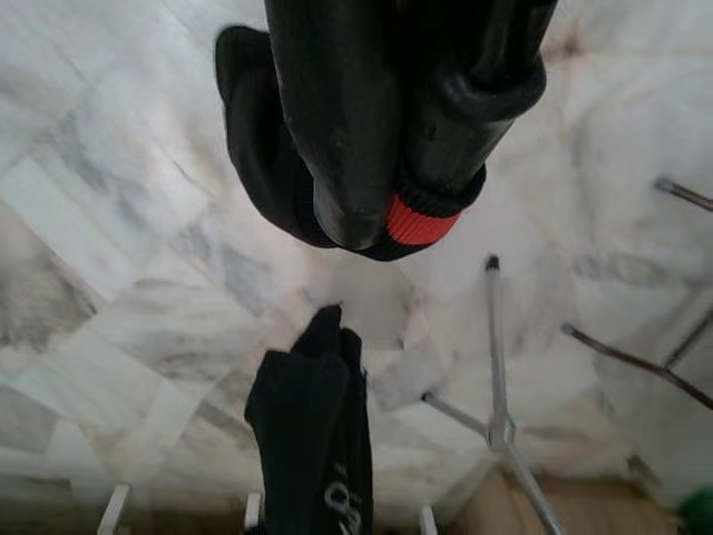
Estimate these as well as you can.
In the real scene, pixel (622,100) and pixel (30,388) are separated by one hundred forty-five centimetres, point to point.
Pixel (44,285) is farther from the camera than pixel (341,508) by forty-two centimetres.
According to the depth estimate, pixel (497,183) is eighty-eight centimetres from the camera.
